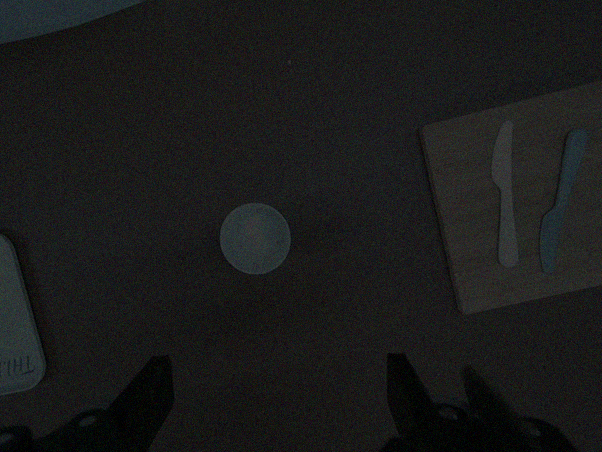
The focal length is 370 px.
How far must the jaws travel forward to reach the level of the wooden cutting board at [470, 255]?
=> 27.5 centimeters.
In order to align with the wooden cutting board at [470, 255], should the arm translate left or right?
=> Right.
